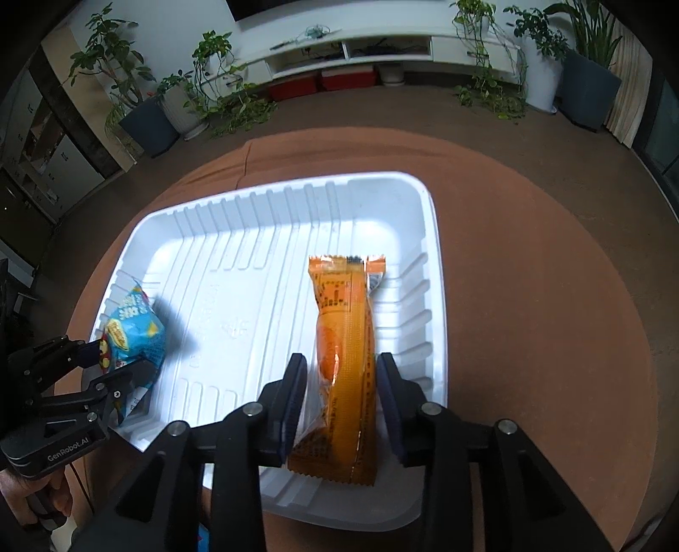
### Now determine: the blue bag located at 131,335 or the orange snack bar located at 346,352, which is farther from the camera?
The blue bag.

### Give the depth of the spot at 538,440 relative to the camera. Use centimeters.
About 9.5 centimeters.

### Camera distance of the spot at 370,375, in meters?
About 0.112 meters.

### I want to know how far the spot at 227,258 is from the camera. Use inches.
About 7.6 inches.

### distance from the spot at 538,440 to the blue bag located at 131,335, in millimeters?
About 263 millimeters.

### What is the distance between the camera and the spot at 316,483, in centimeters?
About 11.1 centimeters.

